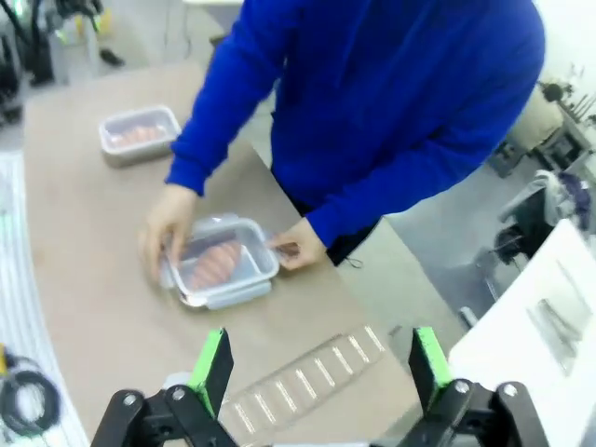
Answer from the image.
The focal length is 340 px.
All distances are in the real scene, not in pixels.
The Euclidean distance from the spot at pixel (227, 412) to the spot at pixel (450, 287) measures 175.7 centimetres.
The spot at pixel (30, 75) is at a depth of 170.1 centimetres.
In terms of distance to the camera, between the spot at pixel (214, 155) and the spot at pixel (196, 49) the larger belongs to the spot at pixel (196, 49).
Of the spot at pixel (227, 412) and the spot at pixel (450, 287), the one with the larger depth is the spot at pixel (450, 287).
Measured point to point, the spot at pixel (214, 155) and the spot at pixel (214, 325) are 30.6 centimetres apart.
